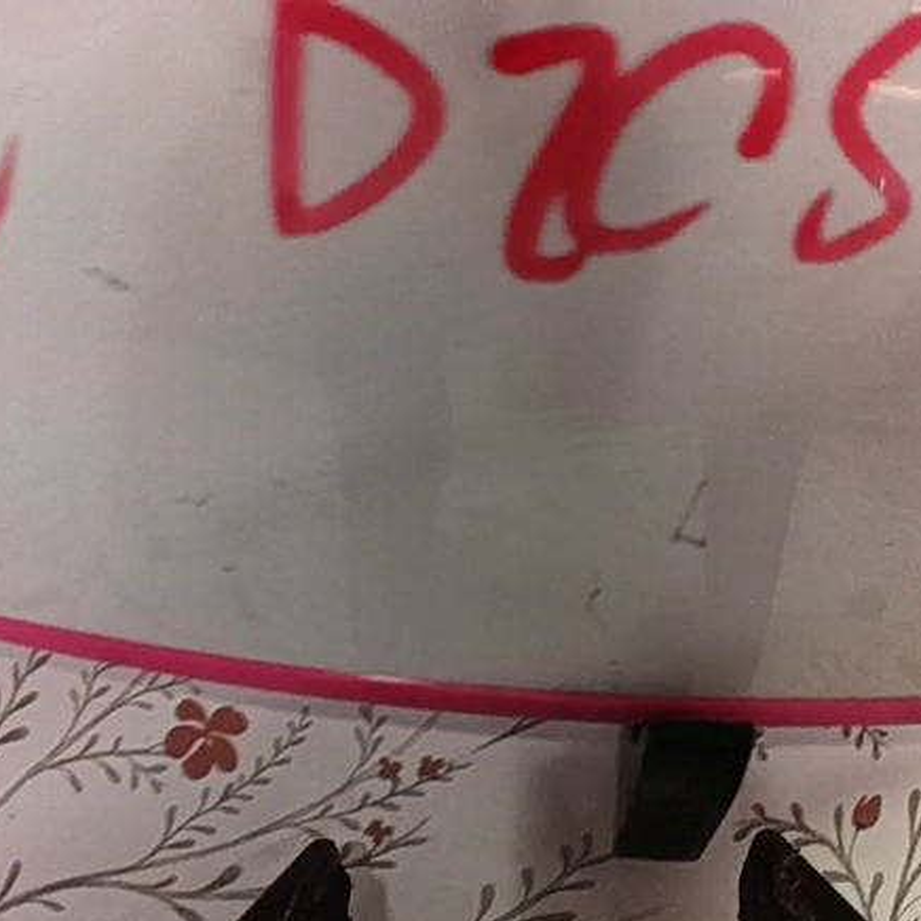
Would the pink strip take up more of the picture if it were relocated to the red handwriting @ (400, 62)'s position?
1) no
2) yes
2)
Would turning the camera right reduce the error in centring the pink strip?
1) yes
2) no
1)
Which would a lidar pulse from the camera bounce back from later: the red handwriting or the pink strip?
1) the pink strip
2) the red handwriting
1)
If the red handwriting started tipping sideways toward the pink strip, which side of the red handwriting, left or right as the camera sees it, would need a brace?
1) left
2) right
2)
